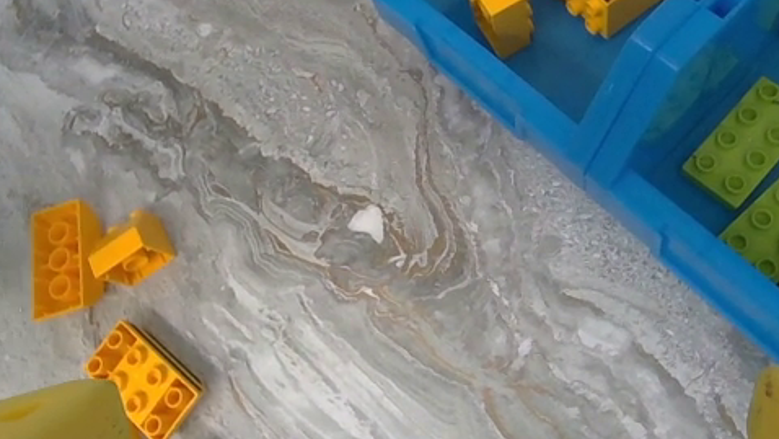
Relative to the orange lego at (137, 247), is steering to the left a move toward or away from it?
toward

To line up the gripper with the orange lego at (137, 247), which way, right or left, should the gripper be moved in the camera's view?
left

